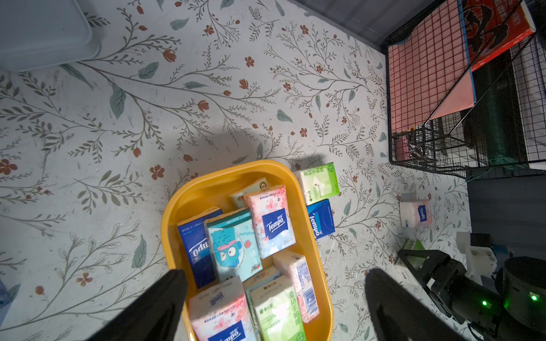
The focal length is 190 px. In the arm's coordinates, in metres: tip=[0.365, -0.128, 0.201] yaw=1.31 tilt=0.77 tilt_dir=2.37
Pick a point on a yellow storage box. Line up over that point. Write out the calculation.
Yellow storage box: pixel (206, 180)
Spot straight below the gripper: (223, 241)
Gap right in the picture: about -0.021 m
Gap up in the picture: about 0.060 m
Picture right, in the arm's axes = (cos(yaw), sin(yaw)) = (cos(1.31), sin(1.31)) = (0.258, 0.966)
Picture up, in the arm's axes = (-sin(yaw), cos(yaw)) = (-0.966, 0.258)
Move = gap right * picture right + gap up * picture up = -0.021 * (0.258, 0.966) + 0.060 * (-0.966, 0.258) = (-0.063, -0.005) m
New position = tip + move = (0.365, -0.128) + (-0.063, -0.005) = (0.302, -0.133) m
Length of the move = sqrt((-0.063)^2 + (-0.005)^2) = 0.063 m
Lined up to begin with (within 0.02 m)? 0.063 >= 0.02, so no
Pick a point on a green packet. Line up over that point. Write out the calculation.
Green packet: pixel (320, 182)
Spot straight below the gripper: (223, 241)
Gap right in the picture: about 0.153 m
Gap up in the picture: about 0.069 m
Picture right, in the arm's axes = (cos(yaw), sin(yaw)) = (cos(1.31), sin(1.31)) = (0.258, 0.966)
Picture up, in the arm's axes = (-sin(yaw), cos(yaw)) = (-0.966, 0.258)
Move = gap right * picture right + gap up * picture up = 0.153 * (0.258, 0.966) + 0.069 * (-0.966, 0.258) = (-0.027, 0.166) m
New position = tip + move = (0.365, -0.128) + (-0.027, 0.166) = (0.338, 0.038) m
Length of the move = sqrt((-0.027)^2 + 0.166^2) = 0.168 m
Lined up to begin with (within 0.02 m)? 0.168 >= 0.02, so no
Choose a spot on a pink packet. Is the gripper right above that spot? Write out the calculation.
Pink packet: pixel (416, 213)
Spot straight below the gripper: (223, 241)
Gap right in the picture: about 0.410 m
Gap up in the picture: about 0.020 m
Picture right, in the arm's axes = (cos(yaw), sin(yaw)) = (cos(1.31), sin(1.31)) = (0.258, 0.966)
Picture up, in the arm's axes = (-sin(yaw), cos(yaw)) = (-0.966, 0.258)
Move = gap right * picture right + gap up * picture up = 0.410 * (0.258, 0.966) + 0.020 * (-0.966, 0.258) = (0.086, 0.401) m
New position = tip + move = (0.365, -0.128) + (0.086, 0.401) = (0.451, 0.273) m
Length of the move = sqrt(0.086^2 + 0.401^2) = 0.410 m
Lined up (within 0.02 m)? 0.410 >= 0.02, so no
